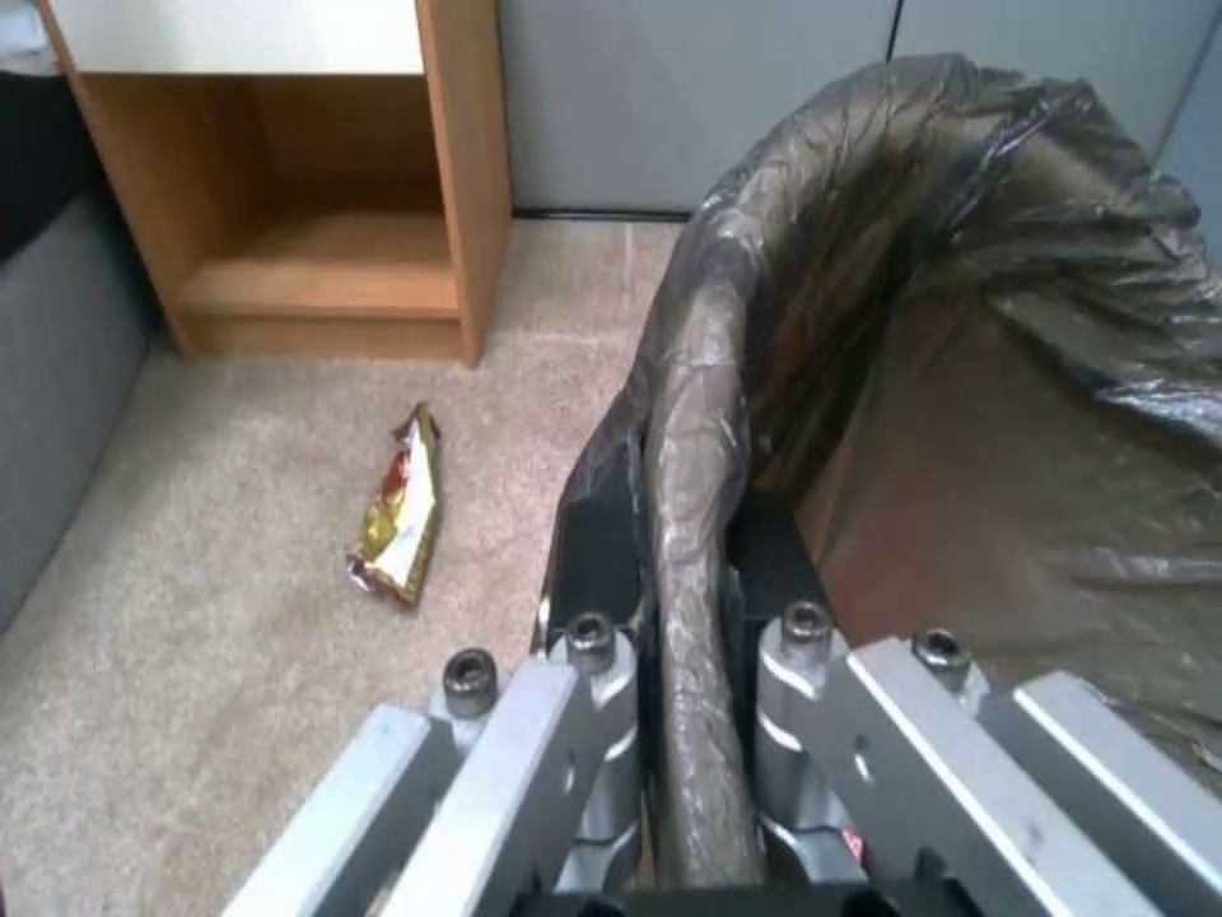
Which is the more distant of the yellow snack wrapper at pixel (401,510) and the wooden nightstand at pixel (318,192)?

The wooden nightstand is deeper.

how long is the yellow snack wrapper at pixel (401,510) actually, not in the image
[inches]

7.4 in, roughly.

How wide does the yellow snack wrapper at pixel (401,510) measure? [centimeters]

Maybe 7.0 cm.

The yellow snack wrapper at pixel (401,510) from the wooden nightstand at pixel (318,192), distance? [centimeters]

Roughly 54.7 cm.

